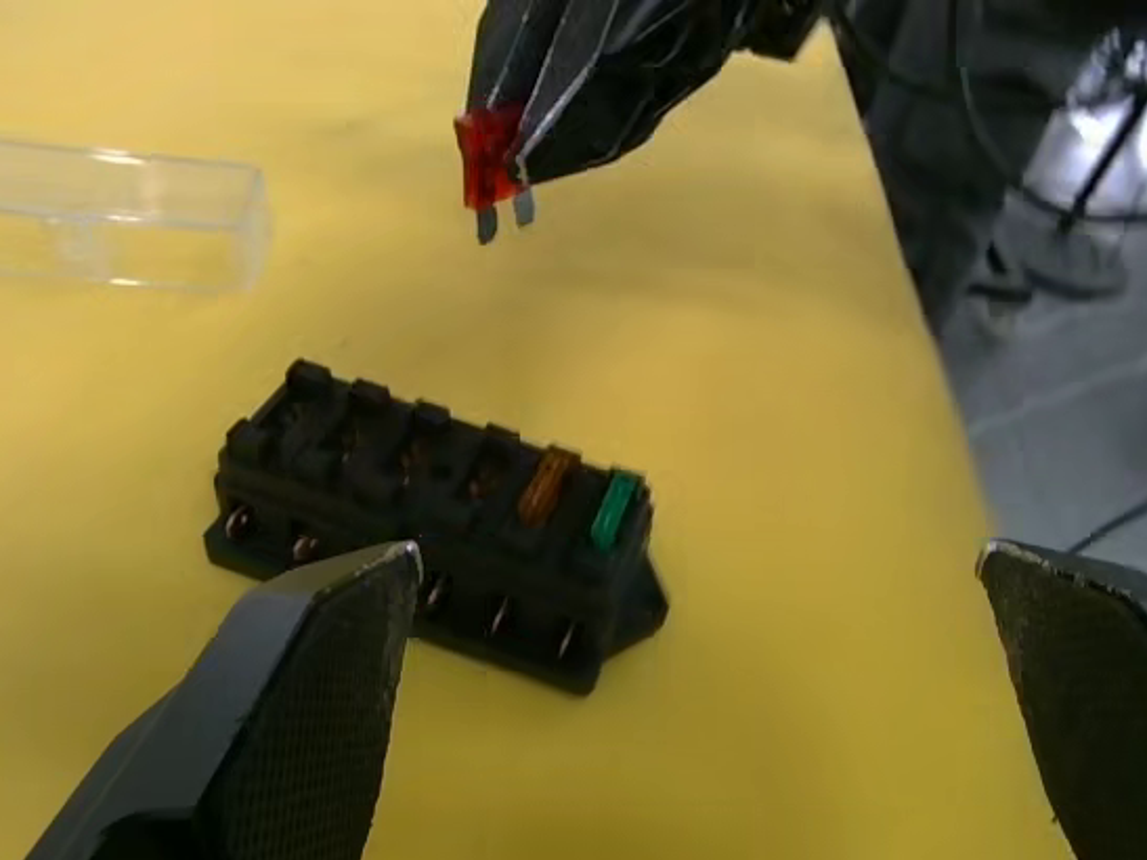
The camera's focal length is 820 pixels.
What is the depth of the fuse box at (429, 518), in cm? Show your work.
Real span ≈ 10.2 cm
Edge pixels: (225, 444), (668, 606)
Apparent span = √((668 - 225)² + (606 - 444)²) = 472 px
Depth = focal length × real span / apparent span = 820 × 10.2 / 472 = 17.7 cm
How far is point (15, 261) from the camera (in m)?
0.23
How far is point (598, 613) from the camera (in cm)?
16.6
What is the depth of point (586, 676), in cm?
17.2
